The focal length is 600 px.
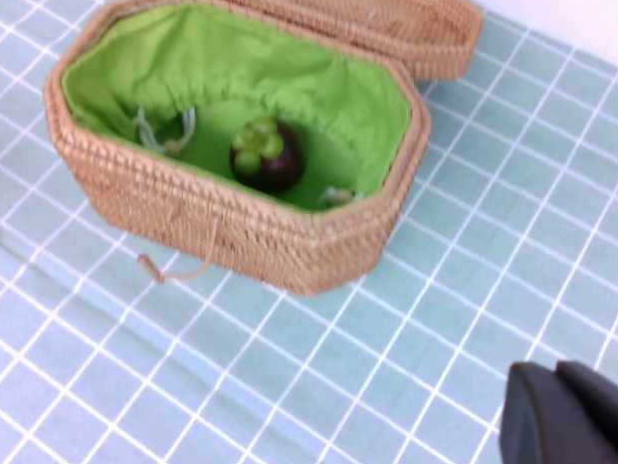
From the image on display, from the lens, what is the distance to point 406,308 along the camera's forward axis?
46.5cm

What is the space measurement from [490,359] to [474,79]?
245mm

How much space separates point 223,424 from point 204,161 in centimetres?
21.7

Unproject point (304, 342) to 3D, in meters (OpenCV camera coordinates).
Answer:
(-0.003, 0.083, 0.450)

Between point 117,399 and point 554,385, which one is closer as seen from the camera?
point 554,385

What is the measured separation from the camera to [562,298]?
18.76 inches

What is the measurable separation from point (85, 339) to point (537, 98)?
1.392 ft

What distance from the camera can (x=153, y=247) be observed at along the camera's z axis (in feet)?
1.547

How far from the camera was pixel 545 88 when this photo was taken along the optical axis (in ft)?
1.779

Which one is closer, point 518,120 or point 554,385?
point 554,385

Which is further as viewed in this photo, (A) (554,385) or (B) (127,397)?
(B) (127,397)

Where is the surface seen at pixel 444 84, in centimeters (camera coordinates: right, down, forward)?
(11.9, -13.0, 53.8)

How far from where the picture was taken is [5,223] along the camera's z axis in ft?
1.573

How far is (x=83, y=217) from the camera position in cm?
47.8

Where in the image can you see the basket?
[240,231]

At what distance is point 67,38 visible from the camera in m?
0.540

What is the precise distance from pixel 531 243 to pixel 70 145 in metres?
0.358

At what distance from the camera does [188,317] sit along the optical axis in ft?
1.476
